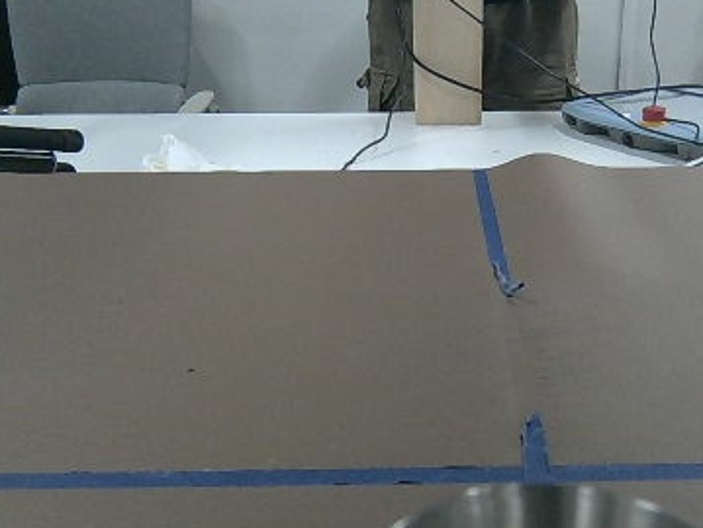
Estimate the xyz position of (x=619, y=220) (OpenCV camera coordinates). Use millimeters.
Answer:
(172, -29, 572)

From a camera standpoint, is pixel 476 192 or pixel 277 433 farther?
pixel 476 192

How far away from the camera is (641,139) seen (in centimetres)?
111.8

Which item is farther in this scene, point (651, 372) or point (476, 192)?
point (476, 192)

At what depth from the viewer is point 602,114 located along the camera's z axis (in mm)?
1187

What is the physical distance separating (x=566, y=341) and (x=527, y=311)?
0.037 m

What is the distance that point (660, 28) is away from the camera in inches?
97.27

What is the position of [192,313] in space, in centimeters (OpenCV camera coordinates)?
(-7.9, 2.5, 46.7)

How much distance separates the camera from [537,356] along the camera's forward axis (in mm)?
405

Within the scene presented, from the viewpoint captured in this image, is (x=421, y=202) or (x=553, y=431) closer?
(x=553, y=431)

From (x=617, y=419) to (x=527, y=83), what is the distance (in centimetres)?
135.4

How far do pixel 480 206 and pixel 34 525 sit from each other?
37.6 centimetres

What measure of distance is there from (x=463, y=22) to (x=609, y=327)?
2.898 ft

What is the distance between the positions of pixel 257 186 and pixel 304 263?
163 millimetres

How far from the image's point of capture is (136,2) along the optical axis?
2.241m

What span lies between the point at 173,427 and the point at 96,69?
82.05 inches

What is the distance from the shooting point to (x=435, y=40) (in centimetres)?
124.7

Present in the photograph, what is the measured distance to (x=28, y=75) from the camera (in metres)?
2.323

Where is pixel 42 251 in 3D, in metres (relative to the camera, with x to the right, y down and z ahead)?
(-0.182, -0.007, 0.562)

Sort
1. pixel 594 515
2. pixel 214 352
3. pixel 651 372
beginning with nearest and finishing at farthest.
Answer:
pixel 594 515, pixel 651 372, pixel 214 352

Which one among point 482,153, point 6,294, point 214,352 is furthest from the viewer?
point 482,153

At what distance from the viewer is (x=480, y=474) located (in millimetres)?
323

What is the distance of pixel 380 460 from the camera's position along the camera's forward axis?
1.097 feet
